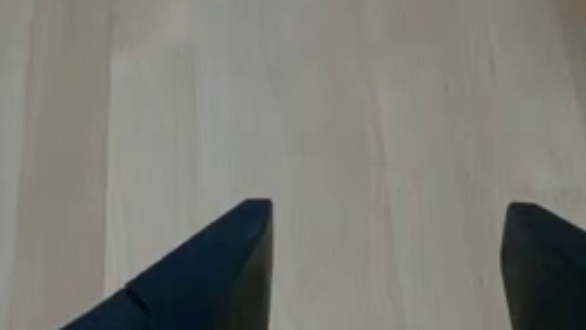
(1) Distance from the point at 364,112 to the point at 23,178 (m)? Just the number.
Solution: 0.180
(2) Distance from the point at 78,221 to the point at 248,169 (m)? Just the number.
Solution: 0.090
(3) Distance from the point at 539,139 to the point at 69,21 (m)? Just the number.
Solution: 0.261
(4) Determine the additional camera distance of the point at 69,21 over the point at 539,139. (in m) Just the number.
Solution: 0.072
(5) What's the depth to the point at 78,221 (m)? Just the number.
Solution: 0.376
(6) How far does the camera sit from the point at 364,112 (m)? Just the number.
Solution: 0.363
